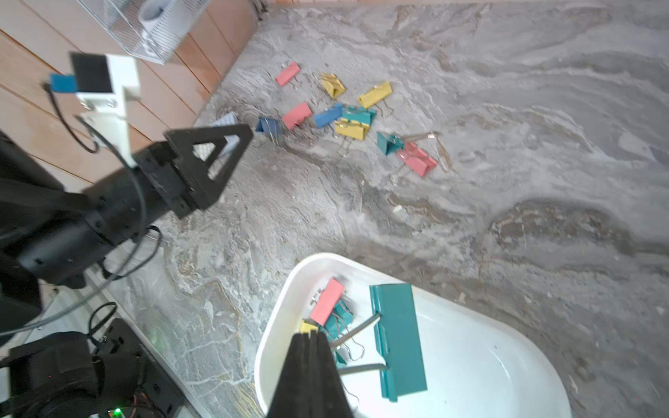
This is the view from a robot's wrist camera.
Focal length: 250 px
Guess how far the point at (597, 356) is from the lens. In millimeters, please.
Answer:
The range from the camera to the point at (597, 356) is 260 mm.
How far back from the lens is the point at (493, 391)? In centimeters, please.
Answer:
The point at (493, 391) has a depth from the camera of 26.5 cm.
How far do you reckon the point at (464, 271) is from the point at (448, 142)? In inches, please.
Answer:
A string stretched from the point at (464, 271) to the point at (448, 142) would measure 6.6 in.
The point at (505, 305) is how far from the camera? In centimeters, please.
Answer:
The point at (505, 305) is at a depth of 28.9 cm.
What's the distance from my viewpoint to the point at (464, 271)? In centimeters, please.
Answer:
The camera is separated from the point at (464, 271) by 31.0 cm.
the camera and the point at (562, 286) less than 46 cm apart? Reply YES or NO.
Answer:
YES.
